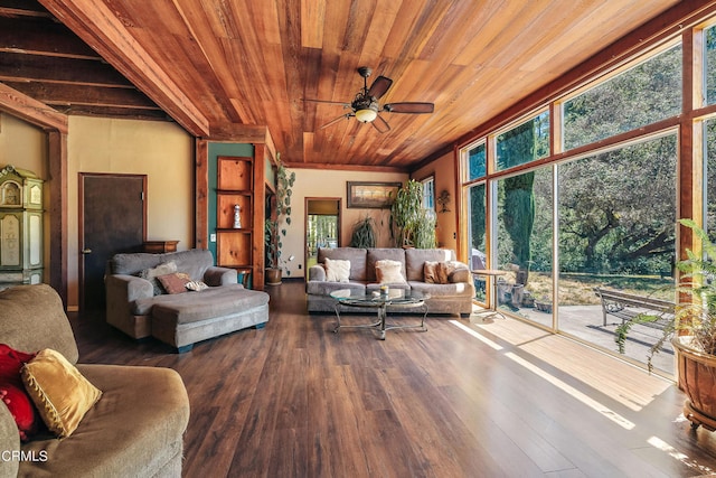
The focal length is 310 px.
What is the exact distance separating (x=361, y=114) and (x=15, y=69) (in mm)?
3803

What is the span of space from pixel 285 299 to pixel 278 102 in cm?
315

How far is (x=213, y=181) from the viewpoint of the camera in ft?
16.0

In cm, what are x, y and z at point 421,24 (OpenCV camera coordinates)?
(51, -172, 249)

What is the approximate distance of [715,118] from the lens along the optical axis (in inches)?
88.3

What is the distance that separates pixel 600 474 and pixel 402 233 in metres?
5.53

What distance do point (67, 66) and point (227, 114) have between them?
1711mm

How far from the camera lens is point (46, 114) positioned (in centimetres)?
410

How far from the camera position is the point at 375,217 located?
25.5 feet

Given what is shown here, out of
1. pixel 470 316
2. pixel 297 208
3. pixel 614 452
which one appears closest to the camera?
pixel 614 452

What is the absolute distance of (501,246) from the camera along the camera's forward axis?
4633 mm

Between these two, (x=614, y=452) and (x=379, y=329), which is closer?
(x=614, y=452)

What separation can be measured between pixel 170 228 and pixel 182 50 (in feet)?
9.01

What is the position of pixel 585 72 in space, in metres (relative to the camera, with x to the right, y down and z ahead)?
(2.23, -1.63, 3.06)

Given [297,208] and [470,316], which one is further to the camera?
[297,208]

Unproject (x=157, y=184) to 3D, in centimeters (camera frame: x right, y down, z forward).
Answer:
(-302, -82, 468)

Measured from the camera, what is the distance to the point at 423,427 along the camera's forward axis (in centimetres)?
185

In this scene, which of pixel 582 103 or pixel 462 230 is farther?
pixel 462 230

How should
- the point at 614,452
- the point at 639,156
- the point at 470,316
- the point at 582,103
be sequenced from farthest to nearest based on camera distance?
1. the point at 470,316
2. the point at 582,103
3. the point at 639,156
4. the point at 614,452

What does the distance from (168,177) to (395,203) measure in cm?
446

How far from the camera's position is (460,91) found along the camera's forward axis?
367cm

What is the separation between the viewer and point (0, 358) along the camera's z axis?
114 centimetres

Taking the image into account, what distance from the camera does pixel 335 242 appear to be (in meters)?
8.12
